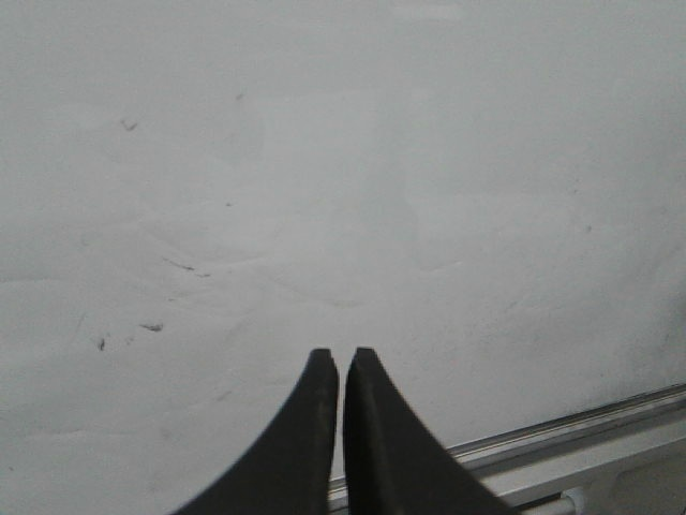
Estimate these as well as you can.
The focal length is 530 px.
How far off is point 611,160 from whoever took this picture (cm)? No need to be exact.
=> Depth: 20 cm.
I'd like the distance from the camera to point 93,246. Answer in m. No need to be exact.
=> That's 0.16 m.
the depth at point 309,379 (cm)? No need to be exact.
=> Its depth is about 10 cm.
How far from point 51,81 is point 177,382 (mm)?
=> Straight line: 112 mm.
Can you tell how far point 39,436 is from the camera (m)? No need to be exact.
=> Roughly 0.19 m.
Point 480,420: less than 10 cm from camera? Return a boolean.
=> false
